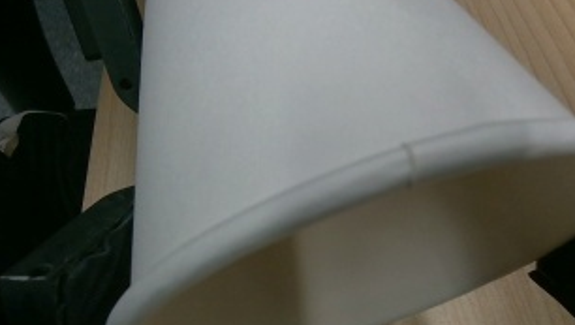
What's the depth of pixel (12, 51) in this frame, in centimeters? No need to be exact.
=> 37cm.
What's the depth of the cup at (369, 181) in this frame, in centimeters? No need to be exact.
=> 4cm.
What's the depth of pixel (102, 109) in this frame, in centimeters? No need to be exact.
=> 21cm.
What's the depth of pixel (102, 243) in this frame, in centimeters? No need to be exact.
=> 7cm.
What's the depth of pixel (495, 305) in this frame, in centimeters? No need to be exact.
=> 15cm.
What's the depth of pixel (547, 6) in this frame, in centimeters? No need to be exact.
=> 22cm.
